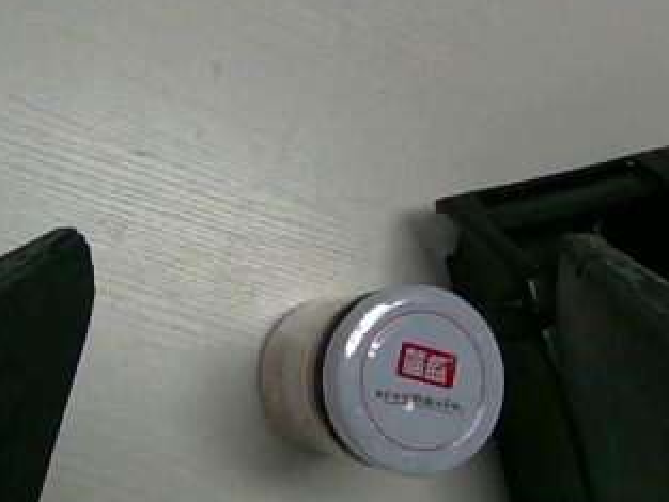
10 centimeters of clearance, enough for the white-lidded jar? (yes/no)
=> Yes.
How far is the white-lidded jar from me, looking through this camera? Tell me briefly.
=> Close to 26.9 centimeters.
